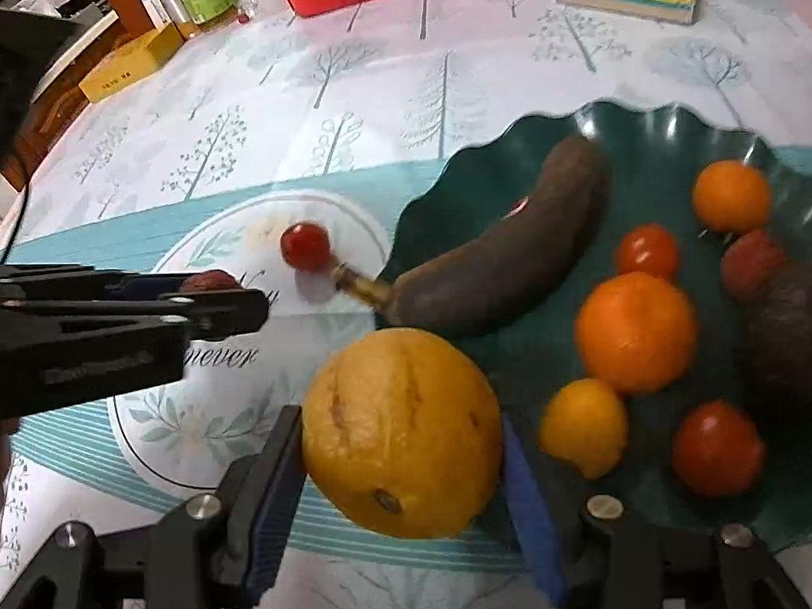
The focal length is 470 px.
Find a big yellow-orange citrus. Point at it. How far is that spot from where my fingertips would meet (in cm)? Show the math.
Where the fingertips would meet: at (406, 423), depth ≈ 12.9 cm
Big yellow-orange citrus: at (401, 432), depth ≈ 10.0 cm
Ahead = object depth - fingertip depth = 10.0 - 12.9 = -2.9 cm
Right of the fingertips ≈ -0.1 cm
Down from the fingertips ≈ -0.6 cm
Straight-line distance = sqrt(ahead^2 + right^2 + down^2) = sqrt((-2.9)^2 + (-0.1)^2 + (-0.6)^2) = 3.0 cm
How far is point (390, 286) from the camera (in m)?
0.193
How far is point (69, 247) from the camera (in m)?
0.377
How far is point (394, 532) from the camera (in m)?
0.105
